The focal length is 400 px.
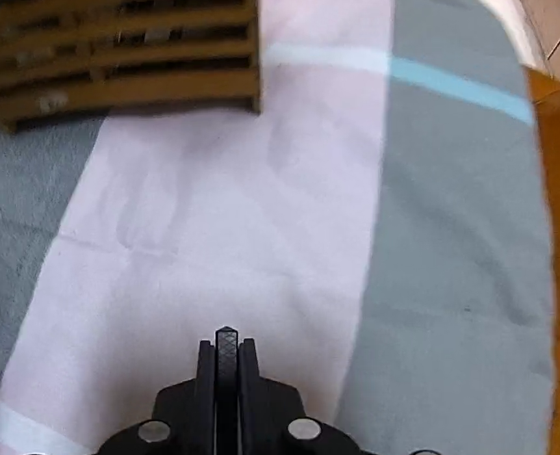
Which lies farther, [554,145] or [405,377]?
[554,145]

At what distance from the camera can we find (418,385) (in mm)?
134

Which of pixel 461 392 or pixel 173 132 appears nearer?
pixel 461 392

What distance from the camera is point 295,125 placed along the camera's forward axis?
0.589 ft

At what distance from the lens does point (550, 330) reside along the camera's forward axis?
141 millimetres

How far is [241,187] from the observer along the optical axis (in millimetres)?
167

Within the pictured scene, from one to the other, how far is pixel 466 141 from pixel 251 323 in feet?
0.424

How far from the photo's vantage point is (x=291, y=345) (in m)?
0.141

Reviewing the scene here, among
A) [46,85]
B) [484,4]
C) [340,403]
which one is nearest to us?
[340,403]

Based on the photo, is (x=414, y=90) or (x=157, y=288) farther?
(x=414, y=90)

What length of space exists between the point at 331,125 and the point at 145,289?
10.8 cm

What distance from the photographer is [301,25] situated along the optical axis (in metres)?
0.208

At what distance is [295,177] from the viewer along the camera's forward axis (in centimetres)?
16.9

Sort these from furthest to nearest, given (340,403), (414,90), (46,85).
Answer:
(414,90) → (46,85) → (340,403)

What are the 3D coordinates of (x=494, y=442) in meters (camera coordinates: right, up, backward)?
(0.087, -0.080, -0.123)

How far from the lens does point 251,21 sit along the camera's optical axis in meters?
0.144

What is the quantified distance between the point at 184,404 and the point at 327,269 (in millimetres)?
82

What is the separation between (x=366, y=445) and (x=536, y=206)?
130 millimetres

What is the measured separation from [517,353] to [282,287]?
0.334 ft

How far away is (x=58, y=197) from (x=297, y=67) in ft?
0.438

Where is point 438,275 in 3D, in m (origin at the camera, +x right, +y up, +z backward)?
(0.063, -0.018, -0.151)

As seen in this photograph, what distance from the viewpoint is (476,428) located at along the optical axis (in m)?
0.126

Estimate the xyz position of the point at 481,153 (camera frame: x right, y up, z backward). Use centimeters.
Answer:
(9.6, 3.6, -17.2)
